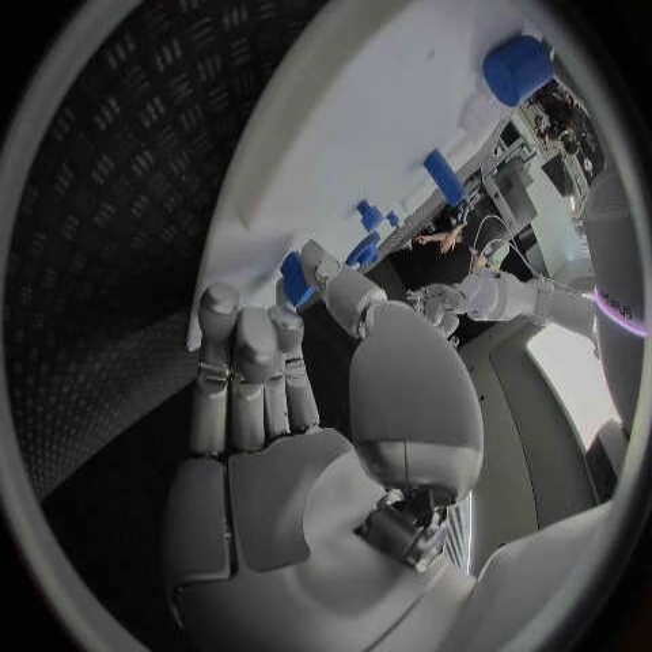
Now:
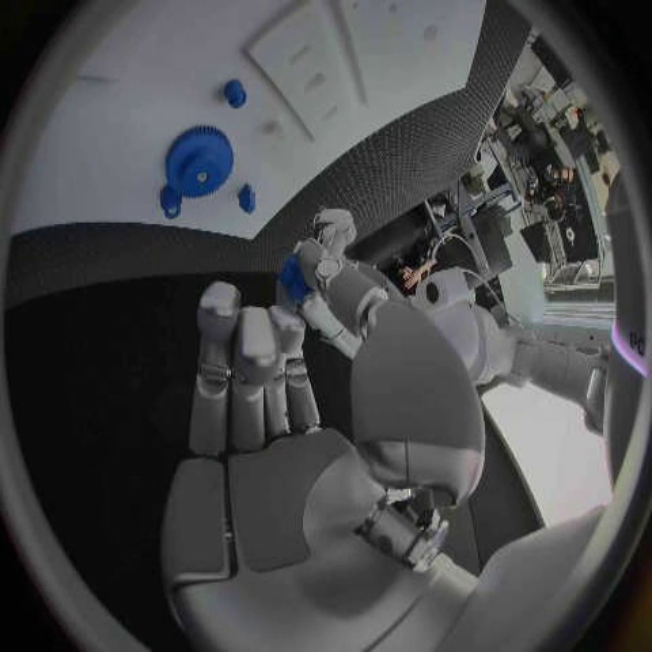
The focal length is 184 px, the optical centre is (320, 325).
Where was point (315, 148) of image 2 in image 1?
[405, 215]
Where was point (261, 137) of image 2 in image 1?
[387, 225]
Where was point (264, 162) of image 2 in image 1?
[382, 232]
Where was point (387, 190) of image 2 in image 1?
[432, 203]
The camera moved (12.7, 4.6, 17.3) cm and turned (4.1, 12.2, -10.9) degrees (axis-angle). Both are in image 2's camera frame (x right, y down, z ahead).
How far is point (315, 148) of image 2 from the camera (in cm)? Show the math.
Same point in image 1: (405, 215)
Lens distortion: too large to triangulate
Estimated depth ~ 17.8 cm
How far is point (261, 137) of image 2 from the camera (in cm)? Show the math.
Same point in image 1: (387, 225)
Lens distortion: too large to triangulate
Estimated depth ~ 13.4 cm
